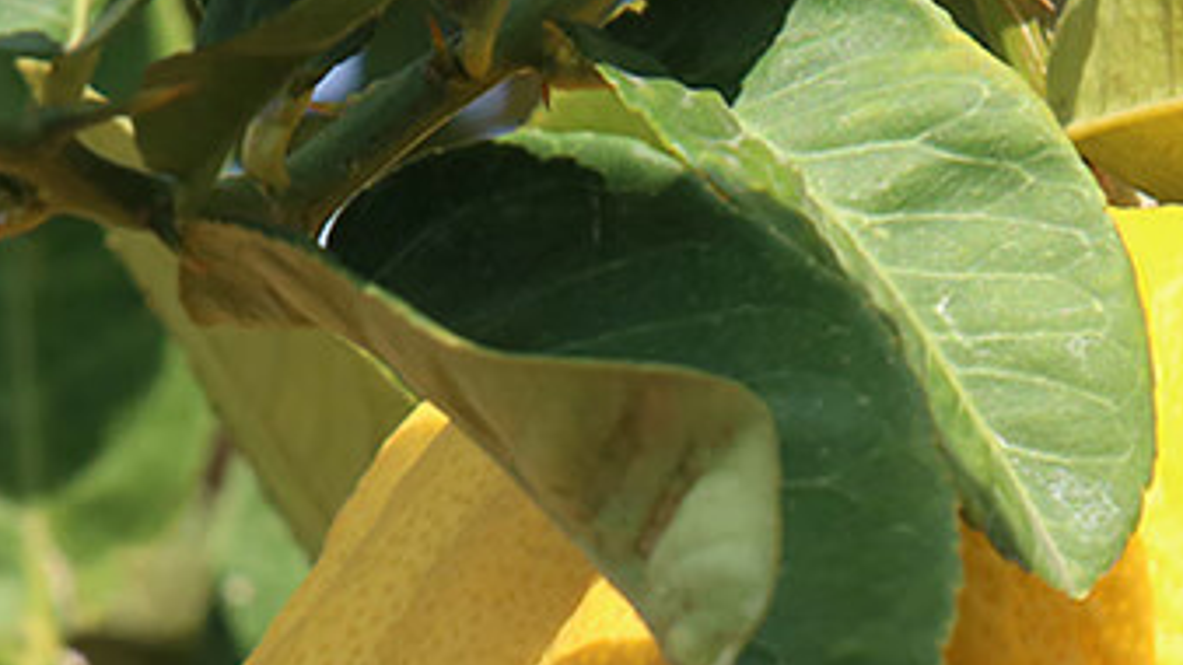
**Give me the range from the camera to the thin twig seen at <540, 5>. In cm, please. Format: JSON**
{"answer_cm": 35.0}

